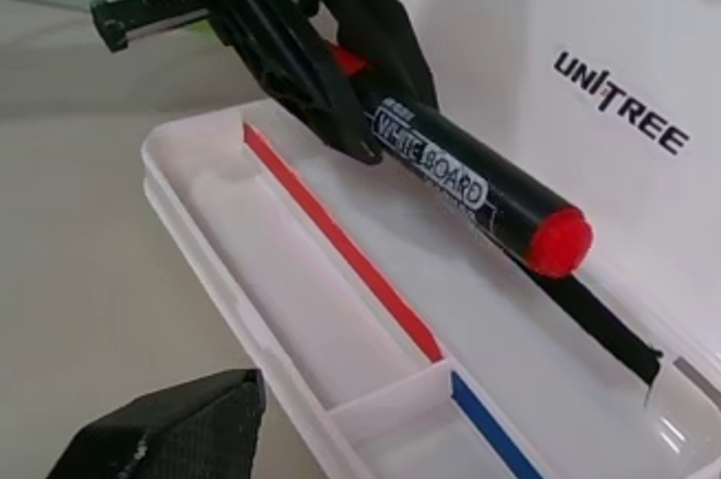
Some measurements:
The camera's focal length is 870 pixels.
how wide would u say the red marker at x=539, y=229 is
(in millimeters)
16
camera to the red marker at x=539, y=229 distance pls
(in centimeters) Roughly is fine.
20
